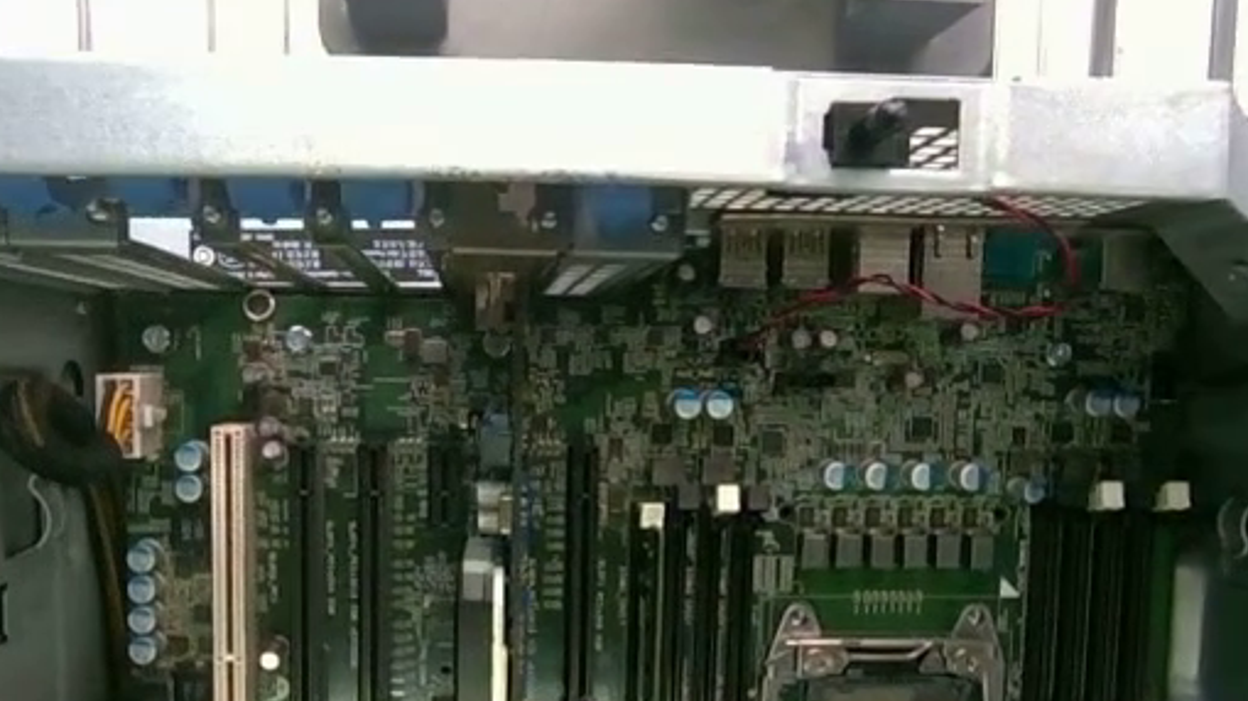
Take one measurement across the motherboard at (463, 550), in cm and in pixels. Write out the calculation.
True span ≈ 27.1 cm
Edge pixels: (130, 549), (1027, 554)
Span in pixels = √((1027 - 130)² + (554 - 549)²) = 897 px
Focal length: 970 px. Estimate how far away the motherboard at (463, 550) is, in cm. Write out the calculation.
Distance from the camera = focal length · true span / span in pixels = 970 · 27.1 / 897 = 29.3 cm
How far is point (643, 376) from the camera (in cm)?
28.8
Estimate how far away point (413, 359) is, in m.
0.286
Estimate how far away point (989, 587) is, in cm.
29.6
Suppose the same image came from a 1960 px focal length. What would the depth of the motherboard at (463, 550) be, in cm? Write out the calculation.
Distance from the camera = focal length · true span / span in pixels = 1960 · 27.1 / 897 = 59.2 cm
